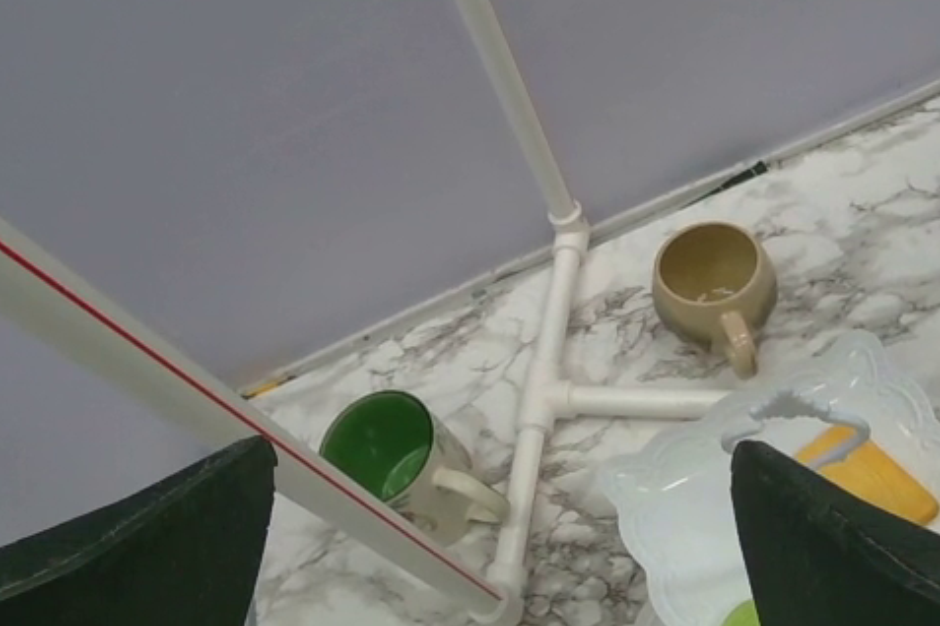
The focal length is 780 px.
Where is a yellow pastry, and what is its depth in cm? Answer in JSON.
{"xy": [870, 475], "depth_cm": 32.6}
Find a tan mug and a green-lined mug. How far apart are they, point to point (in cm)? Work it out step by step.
Tan mug: at (712, 270), depth ≈ 66.6 cm
Green-lined mug: at (383, 441), depth ≈ 65.6 cm
Offset in the image plane ≈ 31.8 cm
Depth offset = 66.6 - 65.6 = 1.0 cm
Distance = √(offset in the image plane² + depth offset²) = √(31.8² + 1.0²) = 31.8 cm
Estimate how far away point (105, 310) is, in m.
0.256
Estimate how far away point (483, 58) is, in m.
0.601
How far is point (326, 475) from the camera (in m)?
0.374
